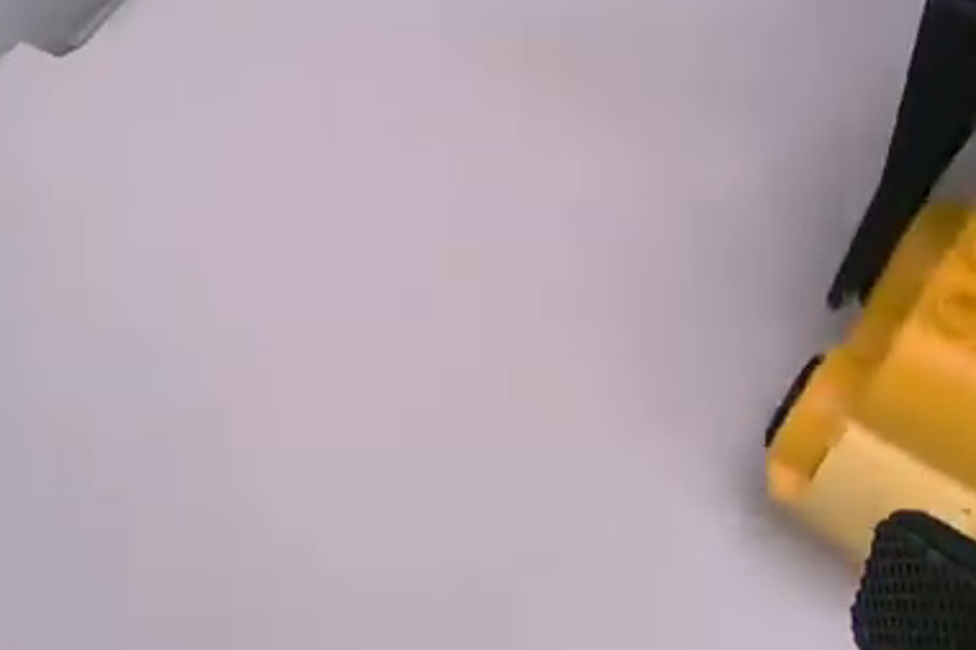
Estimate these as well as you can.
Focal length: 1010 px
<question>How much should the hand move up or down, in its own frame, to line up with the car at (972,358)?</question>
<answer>down 4.9 cm</answer>
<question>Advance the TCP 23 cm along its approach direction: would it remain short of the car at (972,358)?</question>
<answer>no</answer>
